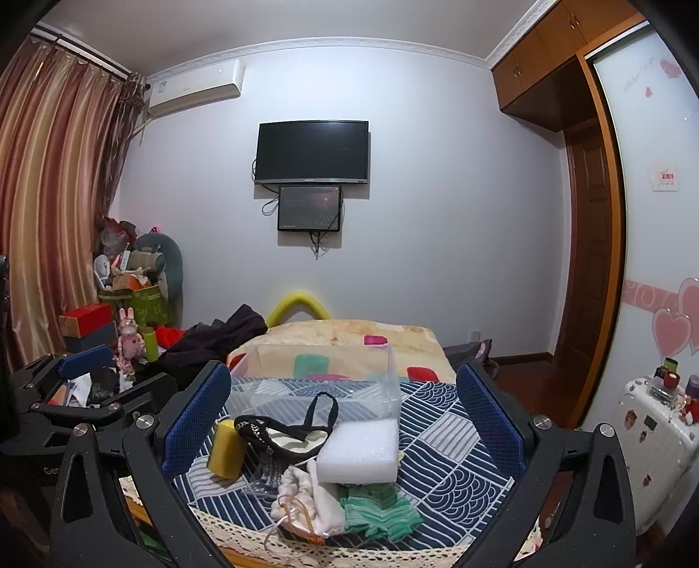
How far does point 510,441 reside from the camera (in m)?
0.067

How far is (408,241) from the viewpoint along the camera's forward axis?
1.692 m

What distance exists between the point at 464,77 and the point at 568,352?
2323 millimetres

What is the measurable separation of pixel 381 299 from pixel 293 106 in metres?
1.471

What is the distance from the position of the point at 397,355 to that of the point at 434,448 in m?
0.563

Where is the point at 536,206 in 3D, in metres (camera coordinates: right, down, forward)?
(1.502, -0.652, 1.619)

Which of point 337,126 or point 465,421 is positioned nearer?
point 465,421

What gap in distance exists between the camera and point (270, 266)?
1.730m

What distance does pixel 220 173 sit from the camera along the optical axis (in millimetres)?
1610

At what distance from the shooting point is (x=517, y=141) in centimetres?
152.5

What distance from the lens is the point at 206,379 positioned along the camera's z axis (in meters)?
0.095

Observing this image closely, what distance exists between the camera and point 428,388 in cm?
43.2

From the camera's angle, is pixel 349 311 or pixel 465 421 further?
pixel 349 311

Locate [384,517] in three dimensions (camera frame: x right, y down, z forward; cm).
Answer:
(4.1, 21.8, 19.0)

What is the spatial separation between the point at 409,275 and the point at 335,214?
2.034 ft

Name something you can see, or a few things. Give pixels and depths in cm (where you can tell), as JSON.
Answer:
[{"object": "green cloth", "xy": [380, 509], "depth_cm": 20.1}, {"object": "foam block", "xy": [361, 450], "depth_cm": 23.4}, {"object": "white cabinet", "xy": [655, 432]}]

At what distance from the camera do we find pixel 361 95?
150.0 centimetres

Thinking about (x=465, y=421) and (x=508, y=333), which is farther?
(x=508, y=333)
